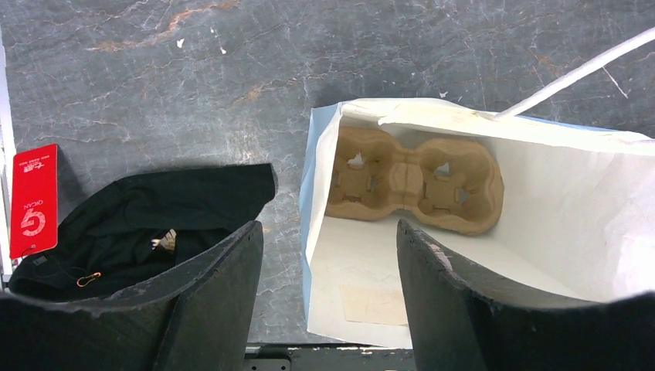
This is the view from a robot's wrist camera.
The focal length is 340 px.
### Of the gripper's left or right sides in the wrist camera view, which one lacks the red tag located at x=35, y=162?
right

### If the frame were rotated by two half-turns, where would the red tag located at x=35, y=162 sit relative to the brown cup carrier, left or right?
left

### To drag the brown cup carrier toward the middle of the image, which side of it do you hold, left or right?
left

